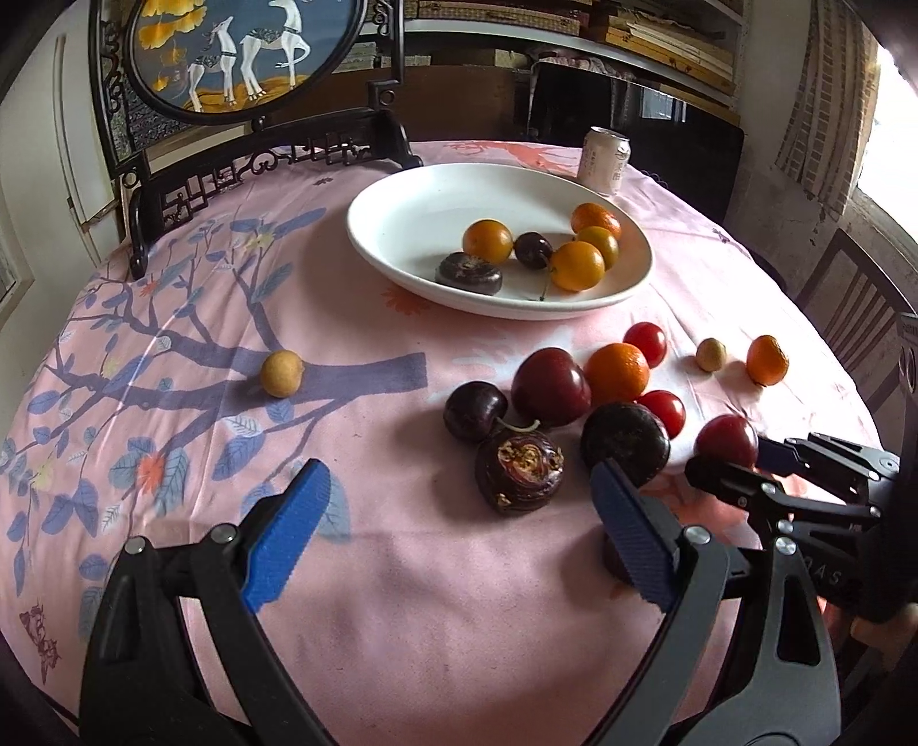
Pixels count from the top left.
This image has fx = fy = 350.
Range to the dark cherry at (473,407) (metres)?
approx. 0.157 m
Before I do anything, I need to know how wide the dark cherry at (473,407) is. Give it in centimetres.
approx. 2.4 cm
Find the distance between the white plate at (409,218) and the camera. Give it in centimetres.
approx. 30.1 cm
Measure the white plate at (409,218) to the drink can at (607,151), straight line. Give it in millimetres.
approx. 284 mm
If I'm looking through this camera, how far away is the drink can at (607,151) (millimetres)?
approx. 367 mm
